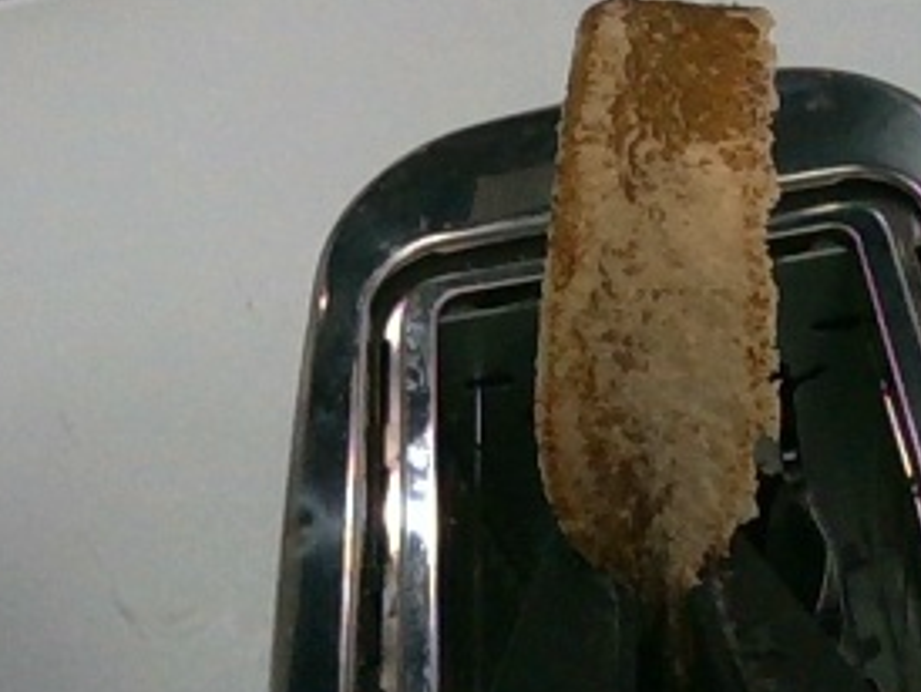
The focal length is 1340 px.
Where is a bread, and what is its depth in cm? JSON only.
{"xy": [657, 398], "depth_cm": 8.9}
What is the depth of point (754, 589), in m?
0.084
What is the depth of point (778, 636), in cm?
7.9
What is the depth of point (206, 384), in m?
0.534
